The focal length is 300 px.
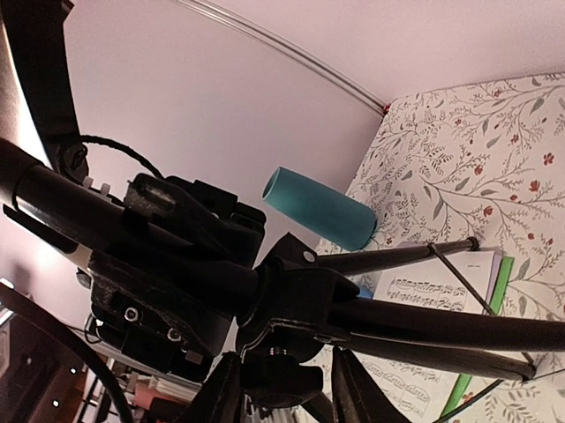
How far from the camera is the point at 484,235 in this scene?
32.4 cm

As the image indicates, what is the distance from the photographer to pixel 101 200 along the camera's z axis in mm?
93

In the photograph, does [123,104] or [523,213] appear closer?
[523,213]

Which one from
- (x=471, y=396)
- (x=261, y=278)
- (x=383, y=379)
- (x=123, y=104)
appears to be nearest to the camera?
(x=261, y=278)

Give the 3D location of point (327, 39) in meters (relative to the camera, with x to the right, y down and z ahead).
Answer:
(0.097, -0.386, 0.601)

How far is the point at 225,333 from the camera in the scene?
12.0 centimetres

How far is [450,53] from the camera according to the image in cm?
41.2

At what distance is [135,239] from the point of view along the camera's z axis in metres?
0.092

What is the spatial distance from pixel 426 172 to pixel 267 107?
0.445 meters

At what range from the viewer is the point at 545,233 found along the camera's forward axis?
0.789 feet

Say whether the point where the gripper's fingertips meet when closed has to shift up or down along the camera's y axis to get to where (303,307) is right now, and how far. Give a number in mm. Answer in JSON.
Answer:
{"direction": "up", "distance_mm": 23}

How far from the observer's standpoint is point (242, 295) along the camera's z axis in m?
0.102

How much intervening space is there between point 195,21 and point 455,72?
640 mm

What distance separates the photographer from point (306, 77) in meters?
0.759

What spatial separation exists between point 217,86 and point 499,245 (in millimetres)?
701

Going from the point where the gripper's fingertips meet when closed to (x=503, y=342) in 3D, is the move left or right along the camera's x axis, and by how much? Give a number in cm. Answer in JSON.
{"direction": "right", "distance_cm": 7.7}

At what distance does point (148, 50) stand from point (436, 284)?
0.818 metres

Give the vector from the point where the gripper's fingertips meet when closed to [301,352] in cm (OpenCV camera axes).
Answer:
(0.5, -0.2, 0.3)

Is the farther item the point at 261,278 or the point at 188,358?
the point at 188,358

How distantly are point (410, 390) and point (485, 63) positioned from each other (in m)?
0.503

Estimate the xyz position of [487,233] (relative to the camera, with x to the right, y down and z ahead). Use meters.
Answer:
(0.257, 0.031, 0.319)

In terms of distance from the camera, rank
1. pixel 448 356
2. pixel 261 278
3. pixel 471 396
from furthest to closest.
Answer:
1. pixel 471 396
2. pixel 448 356
3. pixel 261 278

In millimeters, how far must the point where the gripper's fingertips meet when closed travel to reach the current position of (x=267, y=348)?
9

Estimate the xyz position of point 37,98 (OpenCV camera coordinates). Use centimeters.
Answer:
(-14.5, -6.6, 12.7)

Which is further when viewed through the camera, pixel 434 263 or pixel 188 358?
pixel 434 263

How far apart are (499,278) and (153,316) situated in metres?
0.341

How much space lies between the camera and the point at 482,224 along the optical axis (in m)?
0.333
